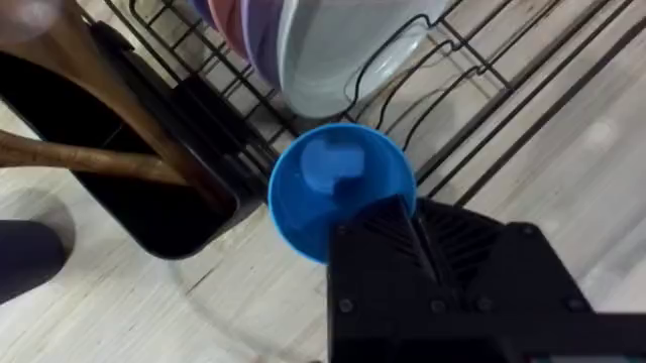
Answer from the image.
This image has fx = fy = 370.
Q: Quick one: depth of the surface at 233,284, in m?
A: 0.310
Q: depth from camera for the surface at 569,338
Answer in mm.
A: 102
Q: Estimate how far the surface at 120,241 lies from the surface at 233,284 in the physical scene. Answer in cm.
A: 10.2
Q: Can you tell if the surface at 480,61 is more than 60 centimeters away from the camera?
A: No
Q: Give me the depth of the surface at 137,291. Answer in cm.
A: 31.0
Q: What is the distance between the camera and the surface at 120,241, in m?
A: 0.310
